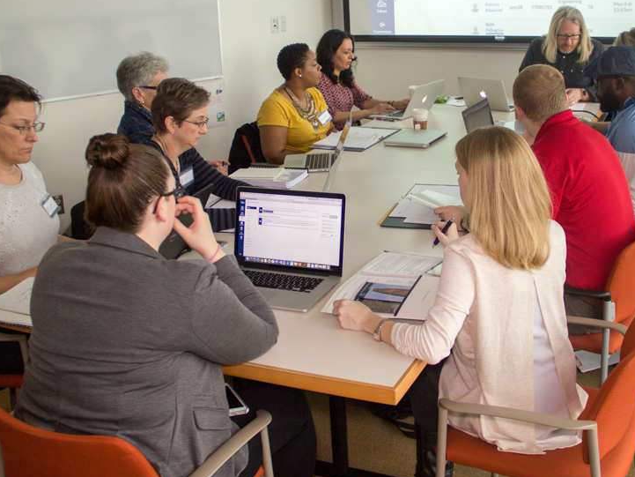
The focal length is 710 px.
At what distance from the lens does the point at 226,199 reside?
291cm

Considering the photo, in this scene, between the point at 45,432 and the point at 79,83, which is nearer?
the point at 45,432

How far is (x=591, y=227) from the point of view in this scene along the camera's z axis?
2.27m

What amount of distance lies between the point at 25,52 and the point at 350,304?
2841 mm

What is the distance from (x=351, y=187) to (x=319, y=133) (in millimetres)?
1119

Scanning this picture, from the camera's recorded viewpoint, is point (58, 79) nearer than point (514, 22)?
Yes

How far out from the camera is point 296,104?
157 inches

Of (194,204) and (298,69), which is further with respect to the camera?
(298,69)

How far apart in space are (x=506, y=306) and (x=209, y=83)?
12.8ft

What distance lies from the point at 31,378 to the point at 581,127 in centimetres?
180

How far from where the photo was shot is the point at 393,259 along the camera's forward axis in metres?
2.21

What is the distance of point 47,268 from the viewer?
1.46 meters

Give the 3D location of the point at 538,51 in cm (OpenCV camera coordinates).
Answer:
(152, -128, 472)

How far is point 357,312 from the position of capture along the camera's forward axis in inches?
70.9

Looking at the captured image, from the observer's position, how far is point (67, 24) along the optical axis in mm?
4033

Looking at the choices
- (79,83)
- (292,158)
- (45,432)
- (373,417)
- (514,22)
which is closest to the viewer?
(45,432)

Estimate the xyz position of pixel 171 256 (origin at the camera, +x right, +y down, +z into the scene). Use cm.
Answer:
(-47, 6, 234)

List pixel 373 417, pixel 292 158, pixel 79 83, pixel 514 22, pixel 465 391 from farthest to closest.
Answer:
pixel 514 22 → pixel 79 83 → pixel 292 158 → pixel 373 417 → pixel 465 391

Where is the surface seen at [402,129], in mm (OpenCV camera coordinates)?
(507, -647, 4138)

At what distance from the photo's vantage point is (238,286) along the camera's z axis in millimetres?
1697

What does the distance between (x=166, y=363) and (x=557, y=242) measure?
94cm

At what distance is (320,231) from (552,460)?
0.89 m

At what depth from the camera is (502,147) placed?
1.61 metres
